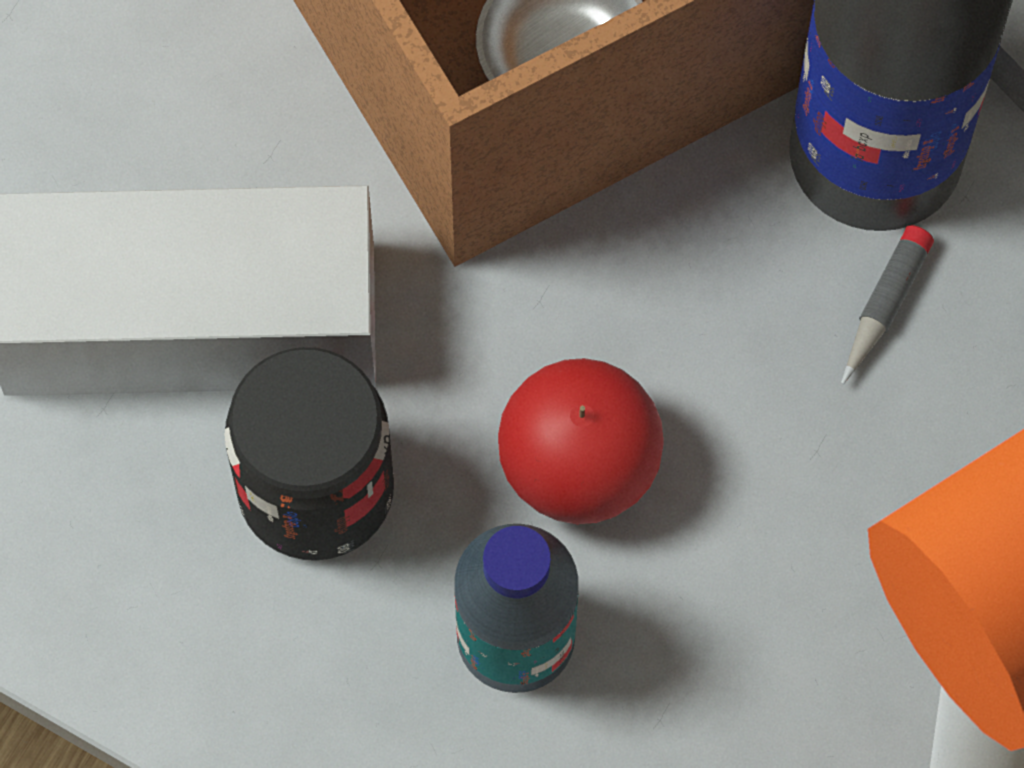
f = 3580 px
> I'm wondering how far the box @ [180, 285] is from the bottle @ [516, 607].
approx 0.23 m
> What distance is there between the jar @ [310, 453] and the marker @ [889, 293]?
Best guess: 0.31 m.
> If I'm looking through this camera, how far away is point [974, 104]?
Somewhere near 1.68 m.
> how far away is the bottle @ [516, 607] from the camera in this shot
It's 1.61 m away.
